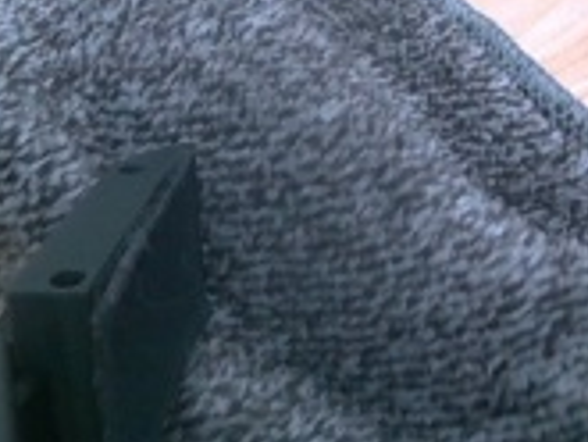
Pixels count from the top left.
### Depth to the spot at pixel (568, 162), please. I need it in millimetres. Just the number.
113

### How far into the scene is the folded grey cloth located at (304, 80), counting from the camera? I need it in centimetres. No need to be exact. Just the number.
11

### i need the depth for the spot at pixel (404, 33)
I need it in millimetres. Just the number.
127

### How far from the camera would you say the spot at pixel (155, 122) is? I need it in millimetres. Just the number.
107

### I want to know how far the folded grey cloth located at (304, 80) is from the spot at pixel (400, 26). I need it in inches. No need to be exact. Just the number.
1

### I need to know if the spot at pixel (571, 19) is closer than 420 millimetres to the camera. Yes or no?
yes

